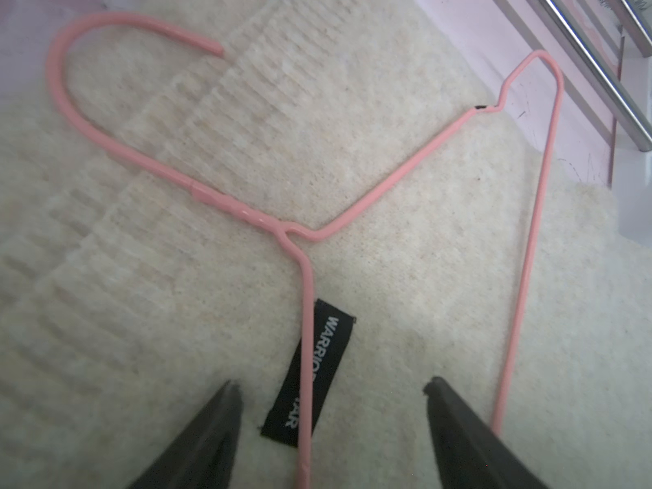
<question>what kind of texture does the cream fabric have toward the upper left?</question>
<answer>ribbed knit</answer>
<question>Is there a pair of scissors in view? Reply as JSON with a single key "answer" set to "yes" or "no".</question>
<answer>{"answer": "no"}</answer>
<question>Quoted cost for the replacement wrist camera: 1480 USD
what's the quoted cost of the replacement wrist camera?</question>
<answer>1480 USD</answer>
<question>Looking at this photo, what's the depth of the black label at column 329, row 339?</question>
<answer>~10.7 centimetres</answer>
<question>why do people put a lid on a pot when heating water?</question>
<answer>It traps heat so the water boils faster.</answer>
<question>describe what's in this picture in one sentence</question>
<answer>A pink wire hanger lies on a cream knit fabric with a small black label, with dark gripper fingers at the bottom and metal bars at the upper right.</answer>
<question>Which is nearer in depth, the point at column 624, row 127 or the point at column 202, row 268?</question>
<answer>the point at column 202, row 268</answer>
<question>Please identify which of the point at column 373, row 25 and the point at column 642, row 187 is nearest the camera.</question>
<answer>the point at column 373, row 25</answer>
